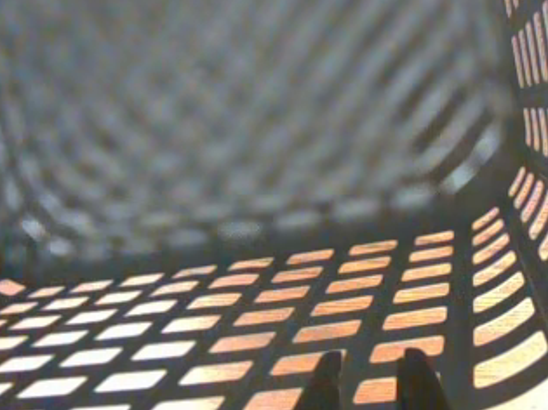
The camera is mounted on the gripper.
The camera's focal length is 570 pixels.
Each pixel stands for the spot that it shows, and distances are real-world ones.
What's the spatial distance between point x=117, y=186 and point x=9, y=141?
Best guess: 8.2 cm.
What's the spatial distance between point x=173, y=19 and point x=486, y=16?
Best guess: 18.7 cm.
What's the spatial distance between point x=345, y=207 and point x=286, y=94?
Best guess: 7.5 cm.
